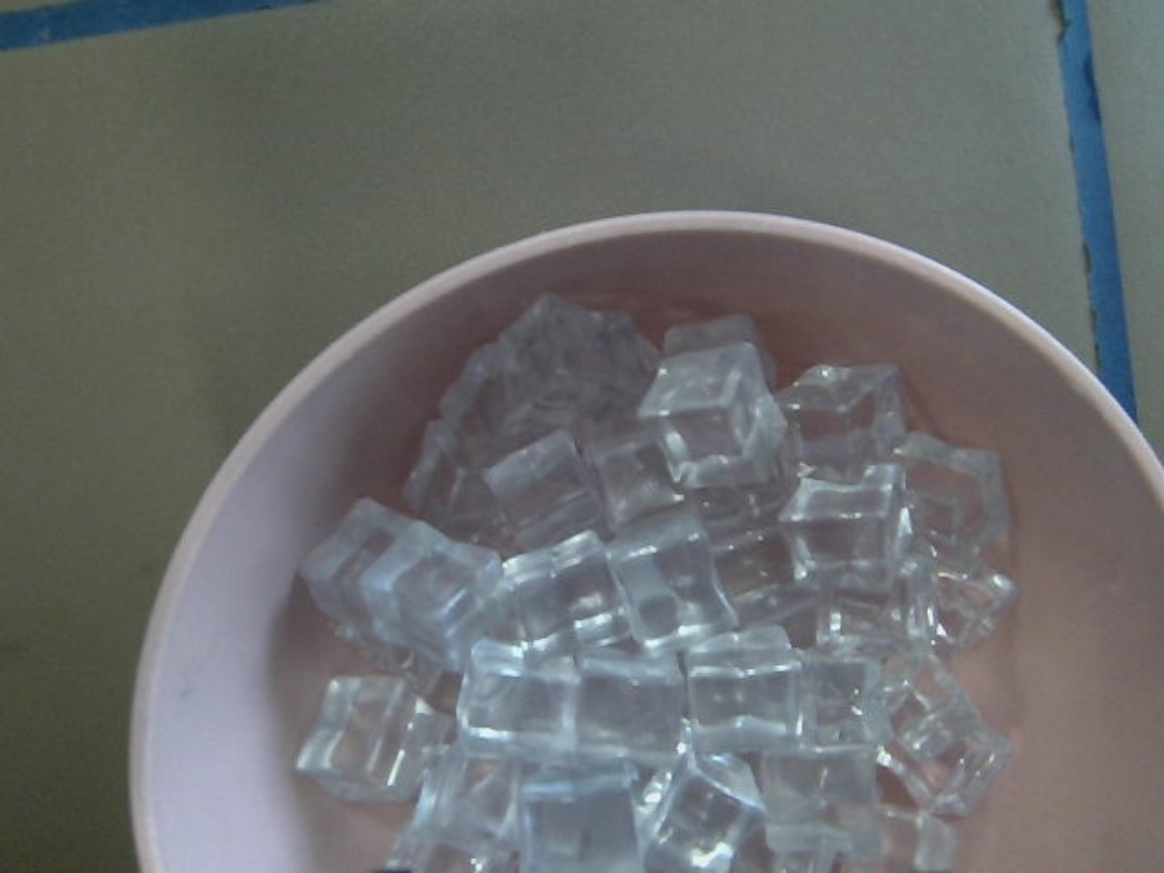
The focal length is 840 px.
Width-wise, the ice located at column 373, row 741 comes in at 3 cm.
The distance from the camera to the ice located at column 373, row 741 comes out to 20 cm.
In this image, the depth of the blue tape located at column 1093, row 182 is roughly 24 cm.
